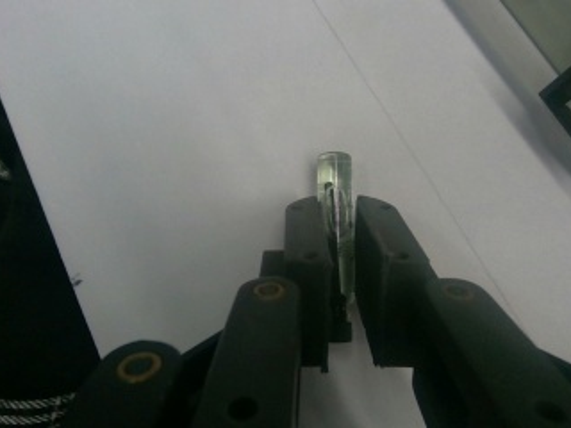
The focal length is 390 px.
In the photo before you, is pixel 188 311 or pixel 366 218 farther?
pixel 188 311

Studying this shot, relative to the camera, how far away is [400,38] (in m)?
0.12

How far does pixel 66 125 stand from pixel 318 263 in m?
0.10

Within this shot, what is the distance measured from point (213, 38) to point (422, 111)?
7.3cm

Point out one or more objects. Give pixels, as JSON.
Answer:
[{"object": "small clear tube", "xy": [334, 200]}]

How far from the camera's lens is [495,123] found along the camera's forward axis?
0.12 metres

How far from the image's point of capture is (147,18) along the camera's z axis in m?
0.14

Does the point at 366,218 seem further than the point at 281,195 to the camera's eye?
No

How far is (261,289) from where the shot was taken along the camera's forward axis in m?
0.07

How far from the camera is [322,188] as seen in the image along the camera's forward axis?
100 mm

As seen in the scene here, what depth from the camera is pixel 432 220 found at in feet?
0.37

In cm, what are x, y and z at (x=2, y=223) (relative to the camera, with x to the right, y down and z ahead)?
(-12.4, 0.4, 17.4)

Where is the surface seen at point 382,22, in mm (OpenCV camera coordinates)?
(32, -63, 126)

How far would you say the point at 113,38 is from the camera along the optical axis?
13.5 cm

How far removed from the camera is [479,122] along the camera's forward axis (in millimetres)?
116

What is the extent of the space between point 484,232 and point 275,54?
0.281 ft

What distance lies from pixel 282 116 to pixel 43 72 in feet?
0.28

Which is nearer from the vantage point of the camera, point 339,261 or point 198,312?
point 339,261
